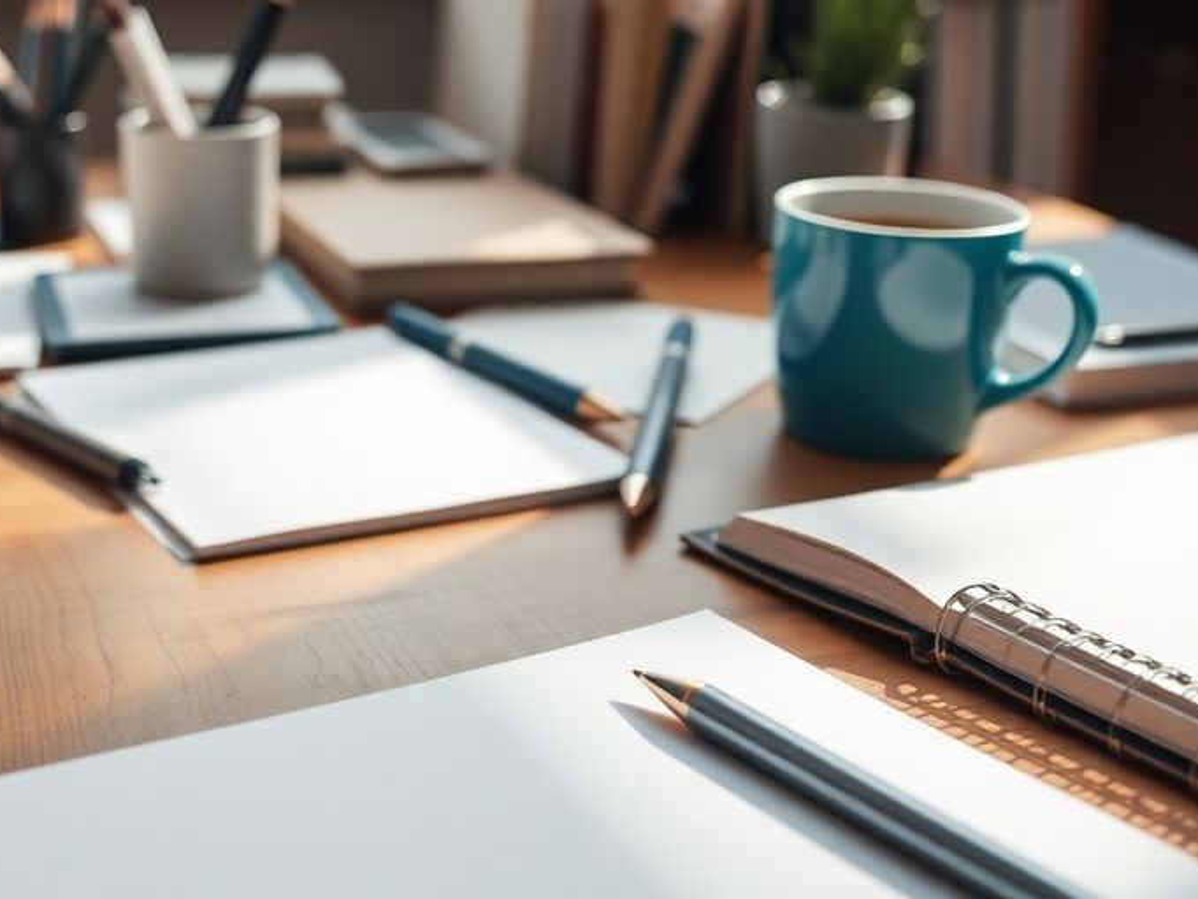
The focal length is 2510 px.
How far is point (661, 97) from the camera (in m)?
1.319
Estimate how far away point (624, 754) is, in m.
0.747
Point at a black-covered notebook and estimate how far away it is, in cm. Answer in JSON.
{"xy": [167, 320], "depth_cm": 108.3}
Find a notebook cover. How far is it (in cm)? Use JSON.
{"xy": [450, 236], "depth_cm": 117.5}
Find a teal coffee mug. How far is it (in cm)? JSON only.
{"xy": [903, 311], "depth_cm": 94.2}
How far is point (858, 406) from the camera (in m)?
0.960
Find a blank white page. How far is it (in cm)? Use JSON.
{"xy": [322, 441], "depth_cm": 95.4}
